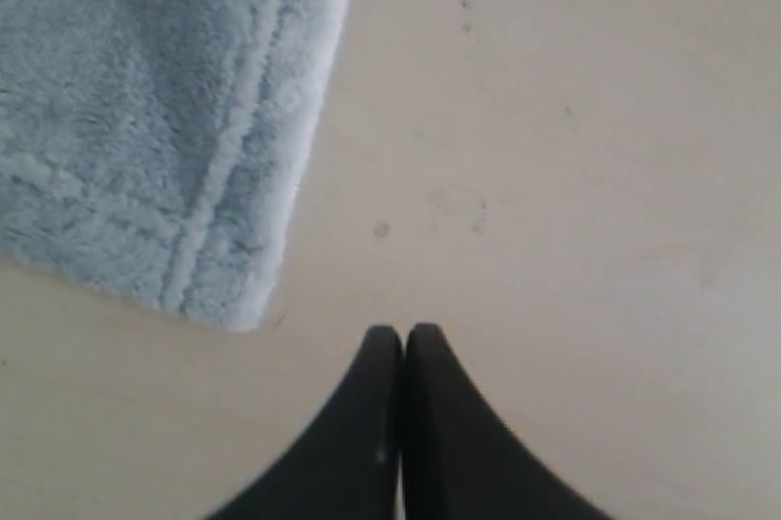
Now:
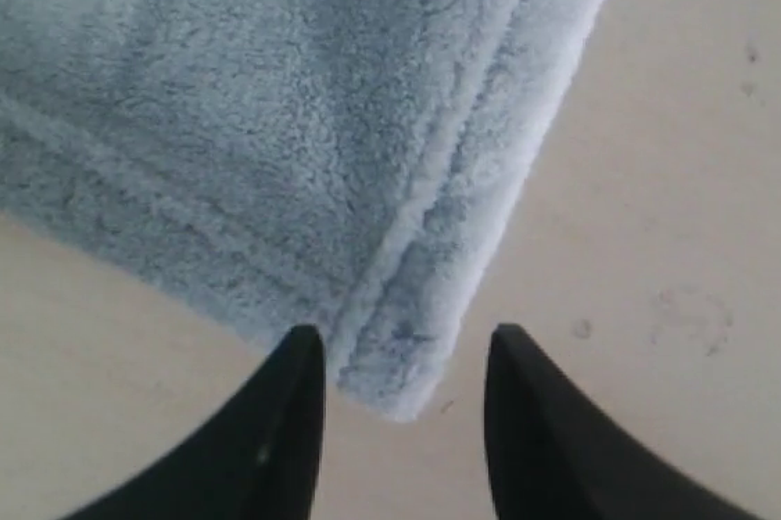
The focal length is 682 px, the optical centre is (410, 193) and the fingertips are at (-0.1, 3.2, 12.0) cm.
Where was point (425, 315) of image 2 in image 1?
[254, 228]
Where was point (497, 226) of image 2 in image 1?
[304, 143]
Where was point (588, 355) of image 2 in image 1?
[388, 249]
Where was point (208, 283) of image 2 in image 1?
[43, 228]
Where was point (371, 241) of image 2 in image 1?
[197, 171]
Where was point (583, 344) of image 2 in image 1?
[383, 241]
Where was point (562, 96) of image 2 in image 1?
[338, 35]
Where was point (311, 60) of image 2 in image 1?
[120, 14]
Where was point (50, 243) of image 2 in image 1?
out of view
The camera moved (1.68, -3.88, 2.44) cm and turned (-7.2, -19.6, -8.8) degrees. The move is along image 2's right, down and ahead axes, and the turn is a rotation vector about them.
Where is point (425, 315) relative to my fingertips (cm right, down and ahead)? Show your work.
In image 1: (254, 228)
Lens distortion: small
Corrected for the turn = (254, 228) rotated by (7.2, 19.6, 8.8) degrees = (493, 136)
Shift in y = 136 - 315 = -179 px
Pixels from centre = 136 - 193 = -57 px
Depth = (focal length * move down - pixels from centre * move ahead) / shift = (682 * (-3.88) - (-57) * 2.44) / (-179) = (-2646.16 - (-139.08)) / (-179) = -2507.08 / (-179) = 14.0 cm
Right of the camera = (x - centre x) * depth / focal length = (425 - 410) * 14.0 / 682 = 0.3 cm
Down from the camera = (y - centre y) * depth / focal length = (315 - 193) * 14.0 / 682 = 2.5 cm
From the fingertips = (right, down, depth) - fingertips = (0.3, 2.5, 14.0) - (-0.1, 3.2, 12.0) = (0.4, -0.7, 2.0) cm
Between the fingers? no
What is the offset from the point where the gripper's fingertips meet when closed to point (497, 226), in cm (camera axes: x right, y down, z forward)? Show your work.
In image 1: (304, 143)
Lens distortion: small
Corrected for the turn = (304, 143) rotated by (7.2, 19.6, 8.8) degrees = (555, 56)
Shift in y = 56 - 226 = -170 px
Pixels from centre = 56 - 193 = -137 px
Depth = (focal length * move down - pixels from centre * move ahead) / shift = (682 * (-3.88) - (-137) * 2.44) / (-170) = (-2646.16 - (-334.28)) / (-170) = -2311.88 / (-170) = 13.6 cm
Right of the camera = (x - centre x) * depth / focal length = (497 - 410) * 13.6 / 682 = 1.7 cm
Down from the camera = (y - centre y) * depth / focal length = (226 - 193) * 13.6 / 682 = 0.7 cm
From the fingertips = (right, down, depth) - fingertips = (1.7, 0.7, 13.6) - (-0.1, 3.2, 12.0) = (1.8, -2.5, 1.6) cm
Between the fingers? no
